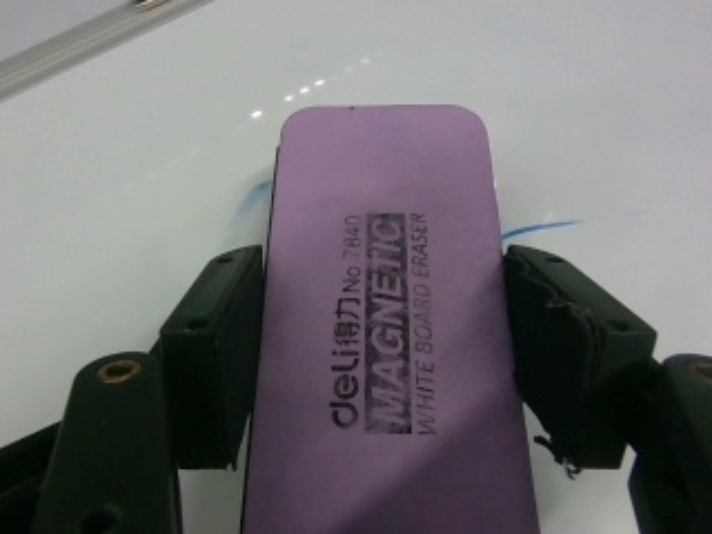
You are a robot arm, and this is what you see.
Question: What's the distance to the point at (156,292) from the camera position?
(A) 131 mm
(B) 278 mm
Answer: A

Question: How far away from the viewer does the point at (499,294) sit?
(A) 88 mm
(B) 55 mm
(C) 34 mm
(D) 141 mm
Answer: A

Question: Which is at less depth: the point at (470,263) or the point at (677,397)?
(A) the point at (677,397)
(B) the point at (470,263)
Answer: A

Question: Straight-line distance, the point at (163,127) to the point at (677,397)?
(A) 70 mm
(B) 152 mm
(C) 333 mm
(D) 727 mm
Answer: B

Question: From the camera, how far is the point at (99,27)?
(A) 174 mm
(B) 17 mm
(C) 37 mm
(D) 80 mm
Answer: A

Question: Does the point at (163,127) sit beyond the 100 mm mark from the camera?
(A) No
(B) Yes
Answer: B

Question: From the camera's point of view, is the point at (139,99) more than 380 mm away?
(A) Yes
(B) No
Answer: B

